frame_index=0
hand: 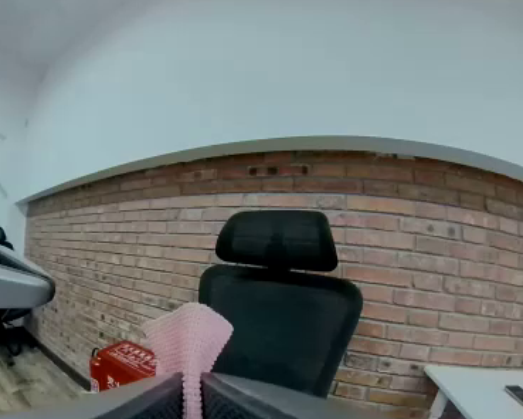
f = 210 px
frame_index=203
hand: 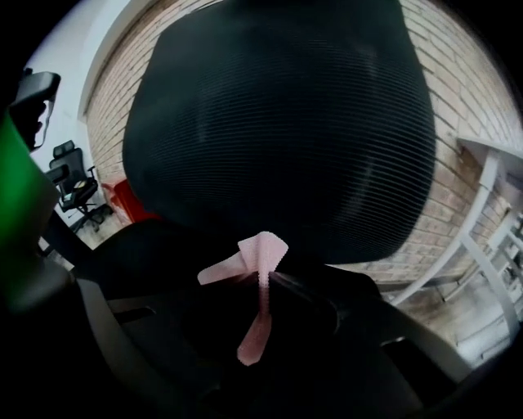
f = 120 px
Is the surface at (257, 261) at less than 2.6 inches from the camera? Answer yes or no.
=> No
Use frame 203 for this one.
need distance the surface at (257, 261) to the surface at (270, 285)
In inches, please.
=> 1.0 inches
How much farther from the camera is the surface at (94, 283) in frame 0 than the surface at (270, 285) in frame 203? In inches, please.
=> 36.6 inches
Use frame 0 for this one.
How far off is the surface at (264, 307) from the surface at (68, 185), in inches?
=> 61.8 inches
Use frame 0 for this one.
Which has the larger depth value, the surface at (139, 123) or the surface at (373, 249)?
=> The surface at (139, 123)
